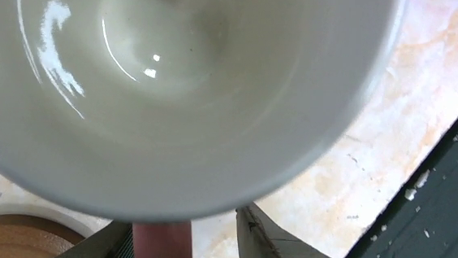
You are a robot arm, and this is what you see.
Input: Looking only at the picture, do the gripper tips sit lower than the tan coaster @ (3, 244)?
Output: no
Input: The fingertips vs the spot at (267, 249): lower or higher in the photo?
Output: higher
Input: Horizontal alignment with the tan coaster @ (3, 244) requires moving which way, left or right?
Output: left
